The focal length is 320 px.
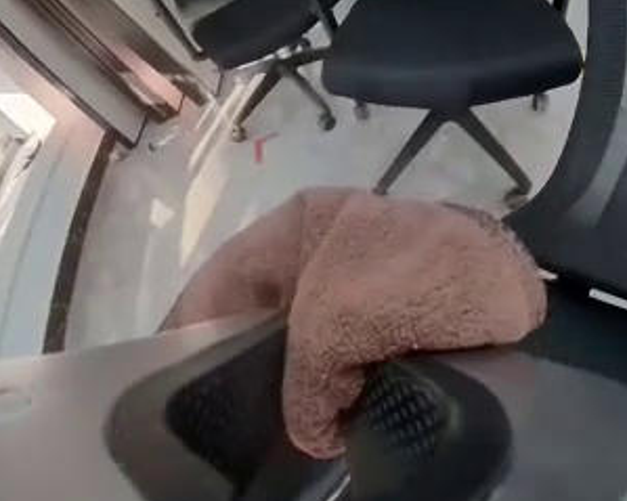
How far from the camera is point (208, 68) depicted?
1438 mm

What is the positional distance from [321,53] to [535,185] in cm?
99.0

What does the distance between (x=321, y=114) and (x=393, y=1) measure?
496mm

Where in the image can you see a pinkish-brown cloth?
(401, 281)

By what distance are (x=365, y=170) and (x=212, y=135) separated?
776 millimetres

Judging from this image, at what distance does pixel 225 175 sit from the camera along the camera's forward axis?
48.93 inches

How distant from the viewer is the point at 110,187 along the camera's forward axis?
1512 millimetres

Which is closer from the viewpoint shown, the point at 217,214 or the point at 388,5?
the point at 388,5

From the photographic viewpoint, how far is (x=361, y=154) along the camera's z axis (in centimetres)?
104.6

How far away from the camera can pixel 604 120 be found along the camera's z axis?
20.0 cm

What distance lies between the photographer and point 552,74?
1.371ft

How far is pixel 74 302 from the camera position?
1305 mm

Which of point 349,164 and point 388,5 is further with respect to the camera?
point 349,164

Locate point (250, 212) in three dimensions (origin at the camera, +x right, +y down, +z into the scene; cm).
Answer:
(-22.6, -13.0, 113.0)

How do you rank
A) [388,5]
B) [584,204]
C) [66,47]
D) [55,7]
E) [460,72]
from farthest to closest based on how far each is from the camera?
1. [66,47]
2. [55,7]
3. [388,5]
4. [460,72]
5. [584,204]

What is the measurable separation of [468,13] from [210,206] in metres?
1.078

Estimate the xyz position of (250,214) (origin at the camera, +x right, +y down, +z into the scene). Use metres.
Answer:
(-0.225, -0.122, 1.129)

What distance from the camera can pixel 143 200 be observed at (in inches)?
54.10
